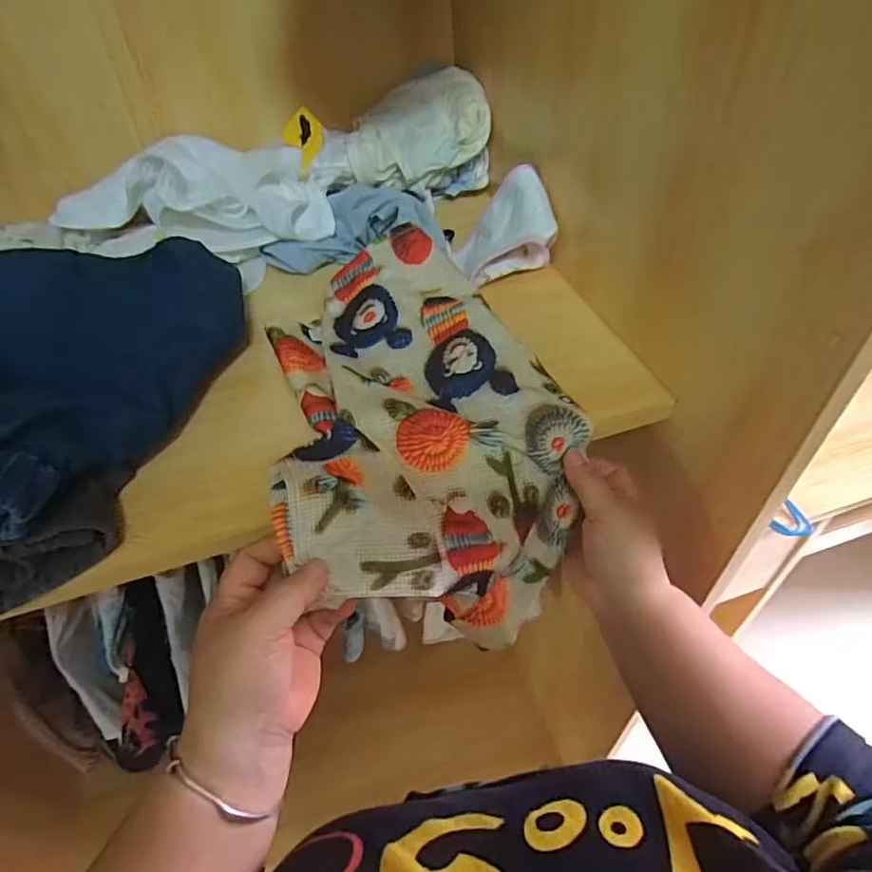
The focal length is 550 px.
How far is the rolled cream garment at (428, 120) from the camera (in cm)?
62.0
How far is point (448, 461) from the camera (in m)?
0.38
